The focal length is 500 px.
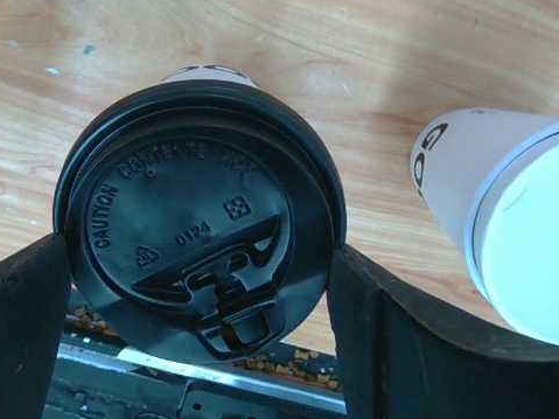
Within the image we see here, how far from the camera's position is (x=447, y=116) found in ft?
0.965

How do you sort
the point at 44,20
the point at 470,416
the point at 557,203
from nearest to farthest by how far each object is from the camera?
the point at 470,416, the point at 557,203, the point at 44,20

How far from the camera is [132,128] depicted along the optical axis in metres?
0.127

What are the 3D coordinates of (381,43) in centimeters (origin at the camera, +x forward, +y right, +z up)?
(28.7, 5.6, 9.4)

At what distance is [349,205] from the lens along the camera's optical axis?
320mm

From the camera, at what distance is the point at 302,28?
280mm

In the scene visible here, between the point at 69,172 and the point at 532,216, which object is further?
the point at 532,216

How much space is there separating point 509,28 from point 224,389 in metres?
0.292

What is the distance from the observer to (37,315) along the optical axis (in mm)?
113

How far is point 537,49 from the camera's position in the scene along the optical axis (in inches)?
11.67

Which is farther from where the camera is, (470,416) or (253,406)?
(253,406)

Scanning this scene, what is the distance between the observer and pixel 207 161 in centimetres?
12.8

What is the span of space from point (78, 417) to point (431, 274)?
26.7 cm

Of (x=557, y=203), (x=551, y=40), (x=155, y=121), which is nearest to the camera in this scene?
(x=155, y=121)

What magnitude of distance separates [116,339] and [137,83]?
0.603 ft

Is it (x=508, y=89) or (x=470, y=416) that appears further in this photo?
(x=508, y=89)

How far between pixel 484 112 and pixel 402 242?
0.322 feet

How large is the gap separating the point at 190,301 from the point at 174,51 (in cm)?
18.0

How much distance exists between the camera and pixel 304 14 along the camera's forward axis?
278 mm

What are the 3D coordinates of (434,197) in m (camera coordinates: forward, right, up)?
(0.263, 0.077, 0.006)

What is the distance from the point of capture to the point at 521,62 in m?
0.298

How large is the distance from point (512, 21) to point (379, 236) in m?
0.144

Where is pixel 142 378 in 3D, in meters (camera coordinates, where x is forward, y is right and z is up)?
(0.354, -0.098, -0.121)
